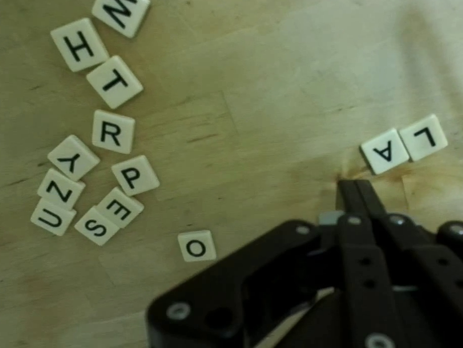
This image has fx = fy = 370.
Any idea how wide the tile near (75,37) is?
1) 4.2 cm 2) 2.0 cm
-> 2
